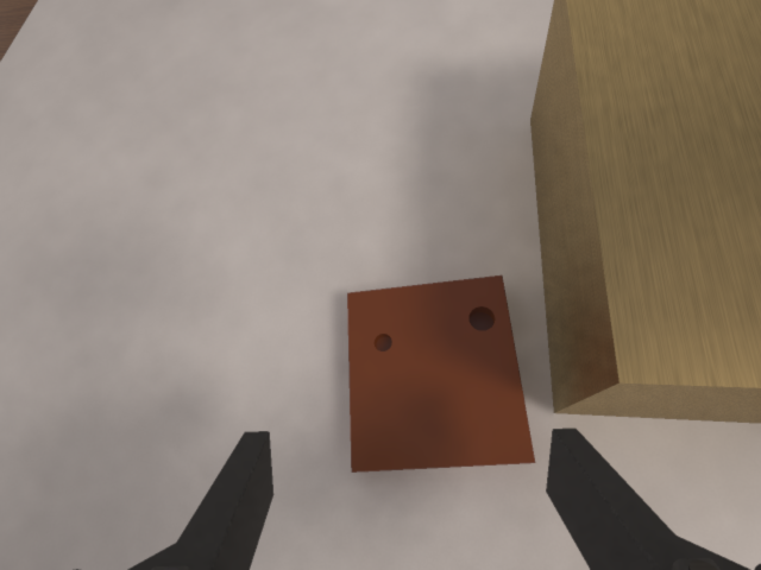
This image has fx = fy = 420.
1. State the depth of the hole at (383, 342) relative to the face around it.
approximately 5 mm
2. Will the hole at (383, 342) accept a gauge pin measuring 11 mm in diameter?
no
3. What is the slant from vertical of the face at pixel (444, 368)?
approximately 90°
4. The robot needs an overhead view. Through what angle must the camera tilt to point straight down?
approximately 24°
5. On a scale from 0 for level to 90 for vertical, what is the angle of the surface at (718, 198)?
approximately 0°
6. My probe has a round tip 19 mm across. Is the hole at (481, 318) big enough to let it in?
no
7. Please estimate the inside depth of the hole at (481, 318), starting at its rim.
approximately 8 mm
